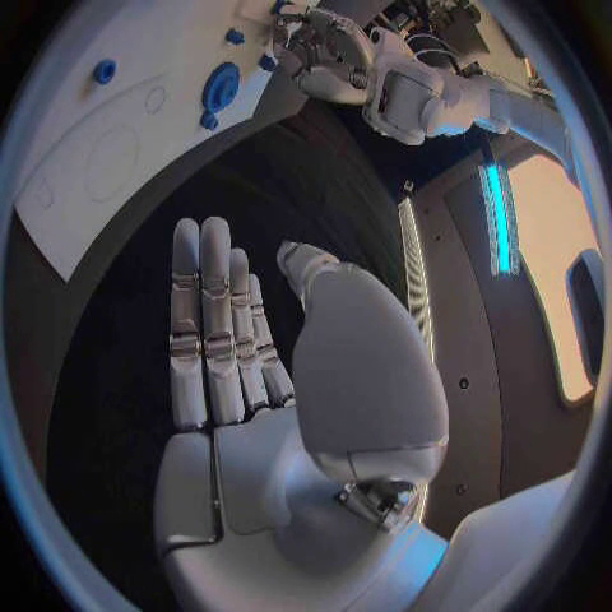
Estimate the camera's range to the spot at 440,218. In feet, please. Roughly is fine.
5
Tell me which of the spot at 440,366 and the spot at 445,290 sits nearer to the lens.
spot at 440,366
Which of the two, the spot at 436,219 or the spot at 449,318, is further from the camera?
spot at 436,219
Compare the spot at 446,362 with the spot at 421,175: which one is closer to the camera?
spot at 446,362
